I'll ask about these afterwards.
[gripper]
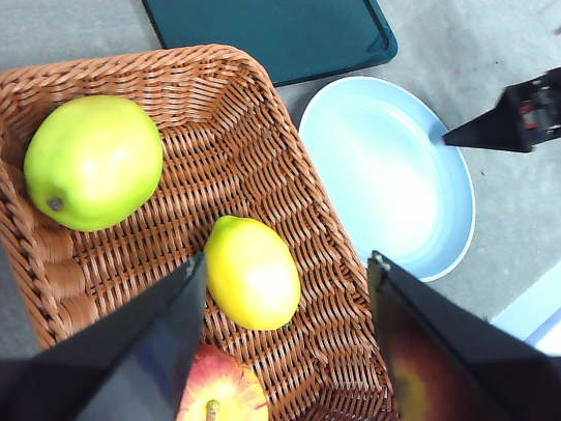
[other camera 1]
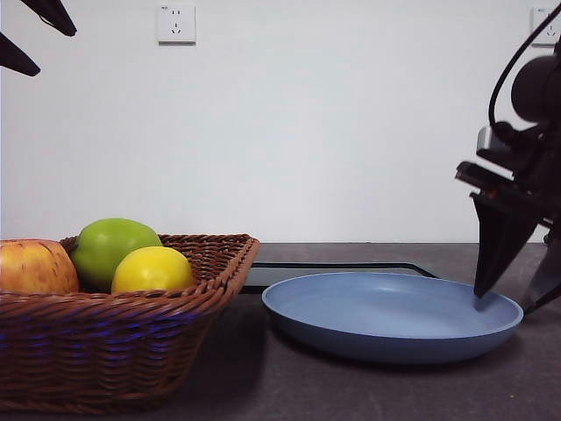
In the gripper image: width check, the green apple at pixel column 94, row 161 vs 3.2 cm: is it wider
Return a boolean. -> true
